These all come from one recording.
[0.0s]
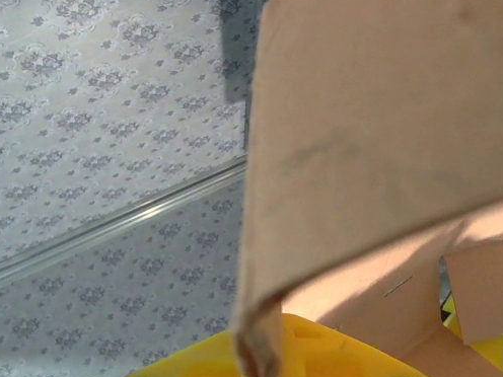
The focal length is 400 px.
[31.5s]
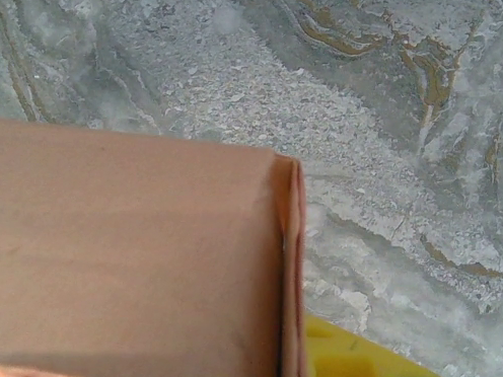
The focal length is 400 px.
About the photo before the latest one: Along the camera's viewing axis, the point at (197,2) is 54.7 centimetres out.
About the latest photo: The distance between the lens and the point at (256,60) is 17.4 centimetres.
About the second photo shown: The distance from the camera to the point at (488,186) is 16.8 centimetres.
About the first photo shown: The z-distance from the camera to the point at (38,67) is 51.6 centimetres.
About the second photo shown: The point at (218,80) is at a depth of 17.4 centimetres.
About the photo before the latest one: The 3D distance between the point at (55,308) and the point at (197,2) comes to 64.2 centimetres.
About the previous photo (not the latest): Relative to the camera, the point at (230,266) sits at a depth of 85.1 centimetres.
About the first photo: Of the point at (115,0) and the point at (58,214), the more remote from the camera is the point at (58,214).
